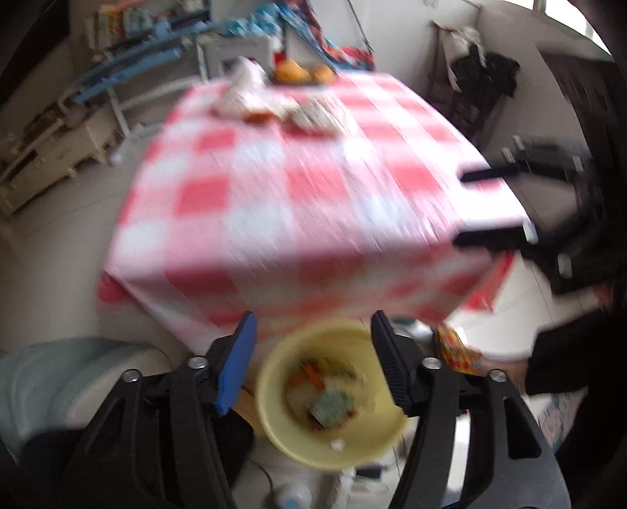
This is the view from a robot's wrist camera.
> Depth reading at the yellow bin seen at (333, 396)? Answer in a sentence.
It's about 421 mm away.
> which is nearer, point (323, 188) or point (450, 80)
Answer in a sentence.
Point (323, 188) is the nearer one.
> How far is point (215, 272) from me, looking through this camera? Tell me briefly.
Estimated at 191 mm.
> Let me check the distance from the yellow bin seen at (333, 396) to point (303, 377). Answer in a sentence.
That's roughly 73 mm.
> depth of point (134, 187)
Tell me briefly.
Maybe 227 mm.
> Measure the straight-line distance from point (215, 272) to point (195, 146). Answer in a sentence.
It comes to 192 mm.
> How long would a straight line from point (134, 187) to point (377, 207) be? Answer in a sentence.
That's roughly 279 mm.
